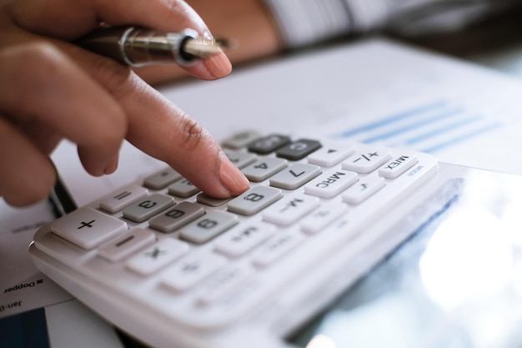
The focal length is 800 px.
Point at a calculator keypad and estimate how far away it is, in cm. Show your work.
Position in the image: (232, 229)
Edges: (75, 269), (435, 165)
Apparent span = sqrt((435 - 75)^2 + (269 - 165)^2) = 375 px
Physical span: about 11.5 cm
Distance = focal length * physical span / apparent span = 800 * 11.5 / 375 = 24.5 cm
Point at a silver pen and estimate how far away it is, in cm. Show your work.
Position in the image: (151, 45)
Edges: (76, 42), (229, 47)
Apparent span = sqrt((229 - 76)^2 + (47 - 42)^2) = 153 px
Physical span: about 4.6 cm
Distance = focal length * physical span / apparent span = 800 * 4.6 / 153 = 24.1 cm
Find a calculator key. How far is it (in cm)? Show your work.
Position in the image: (87, 227)
Edges: (51, 227), (127, 228)
Apparent span = sqrt((127 - 51)^2 + (228 - 227)^2) = 76 px
Physical span: about 2.4 cm
Distance = focal length * physical span / apparent span = 800 * 2.4 / 76 = 25.3 cm
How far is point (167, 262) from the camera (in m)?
0.229
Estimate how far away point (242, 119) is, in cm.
36.2
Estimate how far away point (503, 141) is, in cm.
31.0
